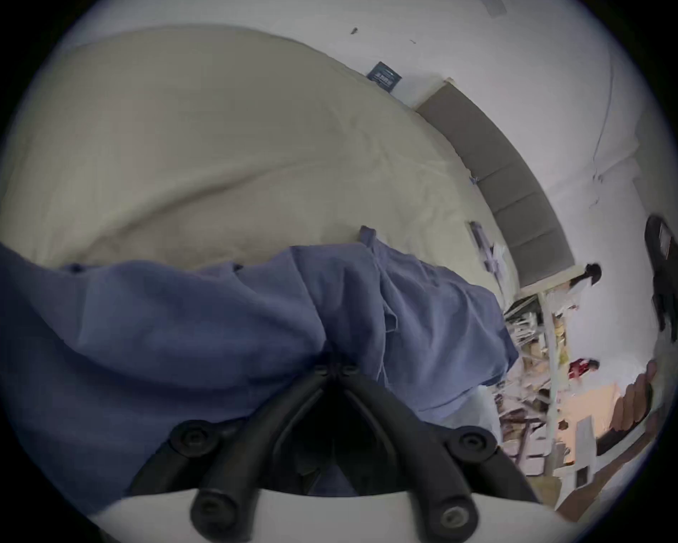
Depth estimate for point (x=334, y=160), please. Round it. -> 0.19 metres
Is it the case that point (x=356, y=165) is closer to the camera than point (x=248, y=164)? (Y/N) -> N
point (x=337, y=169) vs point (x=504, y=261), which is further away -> Point (x=504, y=261)
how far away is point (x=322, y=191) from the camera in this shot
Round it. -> 0.17 metres
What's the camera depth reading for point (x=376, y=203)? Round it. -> 0.22 metres
